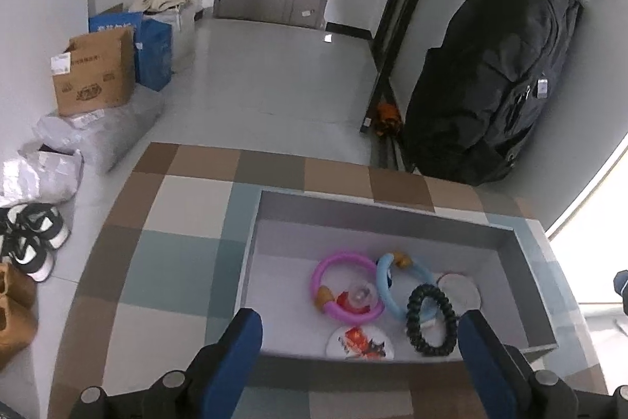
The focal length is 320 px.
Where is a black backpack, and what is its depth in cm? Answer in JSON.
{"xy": [482, 89], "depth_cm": 41.8}
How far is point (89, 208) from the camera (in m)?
0.62
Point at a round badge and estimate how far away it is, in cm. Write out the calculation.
Pixel: (359, 342)
Endpoints: (328, 342), (390, 342)
Size in pixels = 390 − 328 = 62 px
Physical size ≈ 3.9 cm
Depth = focal length × physical size ÷ size in pixels = 320 × 3.9 ÷ 62 = 20.1 cm
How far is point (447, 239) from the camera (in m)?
0.22
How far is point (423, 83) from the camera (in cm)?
57.2
